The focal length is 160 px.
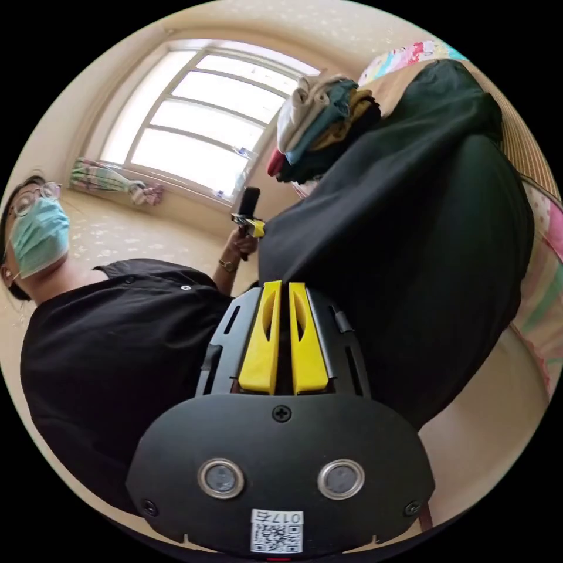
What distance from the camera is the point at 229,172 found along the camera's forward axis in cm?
129.4

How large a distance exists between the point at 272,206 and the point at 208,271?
2.710ft

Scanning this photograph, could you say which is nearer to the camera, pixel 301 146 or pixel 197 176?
pixel 301 146

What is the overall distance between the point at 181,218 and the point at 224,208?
1.389 feet

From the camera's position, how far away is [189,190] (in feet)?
3.876

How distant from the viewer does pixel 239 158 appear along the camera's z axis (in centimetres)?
124.1

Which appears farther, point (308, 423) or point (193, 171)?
point (193, 171)

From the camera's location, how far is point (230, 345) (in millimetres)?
73

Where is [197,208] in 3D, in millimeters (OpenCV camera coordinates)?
(-767, -714, 1286)

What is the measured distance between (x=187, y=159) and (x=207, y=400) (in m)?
1.903

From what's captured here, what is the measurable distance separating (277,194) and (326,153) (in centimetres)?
102.0

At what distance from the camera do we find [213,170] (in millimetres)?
1260

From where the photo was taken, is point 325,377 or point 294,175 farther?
point 294,175

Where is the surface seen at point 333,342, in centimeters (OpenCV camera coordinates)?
(2.5, 2.7, 7.4)

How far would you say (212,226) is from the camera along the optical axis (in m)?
1.392

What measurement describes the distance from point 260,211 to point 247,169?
426mm

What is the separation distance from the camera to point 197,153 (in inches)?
45.08

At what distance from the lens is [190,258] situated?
95.3cm

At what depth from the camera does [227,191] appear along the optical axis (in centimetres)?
137.9

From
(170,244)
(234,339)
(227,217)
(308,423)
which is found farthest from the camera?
(227,217)

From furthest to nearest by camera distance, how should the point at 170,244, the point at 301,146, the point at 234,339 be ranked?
the point at 170,244 → the point at 301,146 → the point at 234,339

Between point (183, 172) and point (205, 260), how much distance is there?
105.0 centimetres

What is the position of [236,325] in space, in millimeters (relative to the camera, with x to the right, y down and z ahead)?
(-24, 20, 83)
